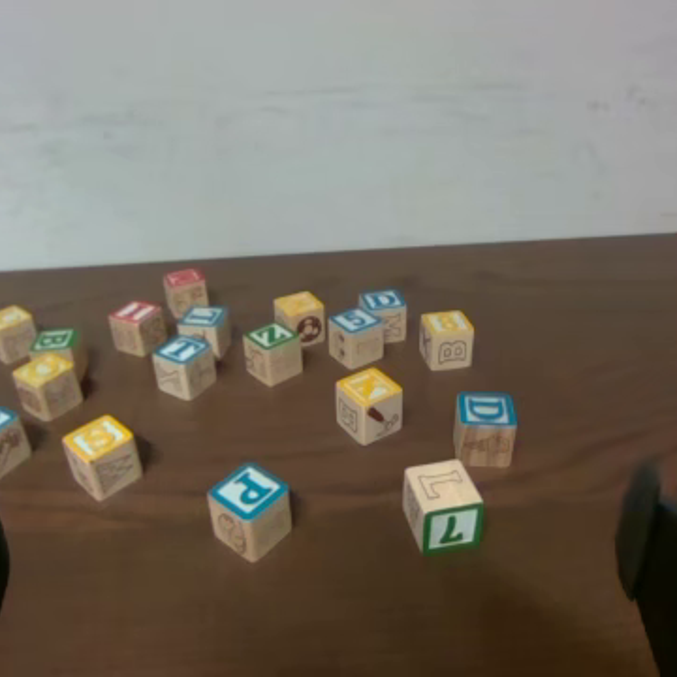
The distance from the camera to the cube located at (440, 499) is 29.0 centimetres.
Horizontally, the block located at (249, 497) is offset from the gripper to the left.
Projected onto the approach axis, the distance from the fingertips to the block located at (249, 497) comes to 16.4 centimetres.
Measured left/right from the fingertips, the cube located at (440, 499) sits 6.2 centimetres right.
